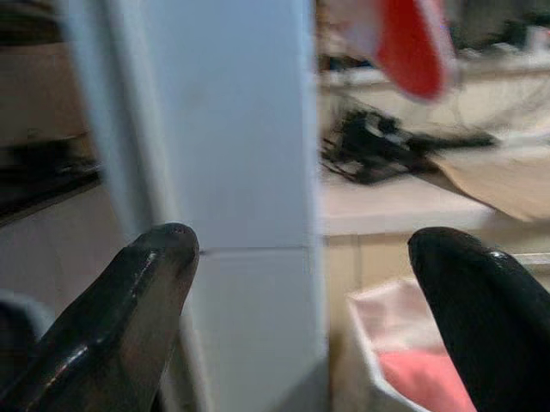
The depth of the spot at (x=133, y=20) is 11.0 inches.
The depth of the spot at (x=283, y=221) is 13.2 inches.
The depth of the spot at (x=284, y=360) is 15.6 inches.
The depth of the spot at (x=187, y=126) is 12.2 inches.
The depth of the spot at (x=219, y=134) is 12.2 inches.
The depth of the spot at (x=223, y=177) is 12.7 inches.
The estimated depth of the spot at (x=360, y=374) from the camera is 13.5 inches.
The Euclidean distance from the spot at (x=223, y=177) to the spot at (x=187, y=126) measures 2.1 inches.
